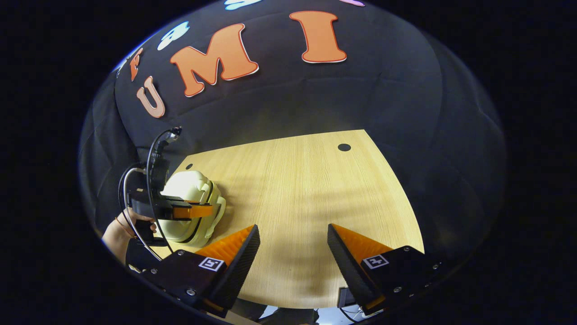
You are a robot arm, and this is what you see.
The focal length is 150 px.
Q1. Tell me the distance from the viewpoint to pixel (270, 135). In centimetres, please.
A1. The depth is 69.8 cm.

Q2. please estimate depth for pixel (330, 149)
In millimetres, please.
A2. Somewhere near 586 mm.

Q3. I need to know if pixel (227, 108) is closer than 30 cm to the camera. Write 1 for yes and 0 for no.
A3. 0

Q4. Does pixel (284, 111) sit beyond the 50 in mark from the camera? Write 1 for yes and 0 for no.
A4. 0

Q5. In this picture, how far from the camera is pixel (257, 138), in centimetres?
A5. The camera is 71.3 cm from pixel (257, 138).

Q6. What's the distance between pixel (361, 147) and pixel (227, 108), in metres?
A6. Just about 0.613 m.

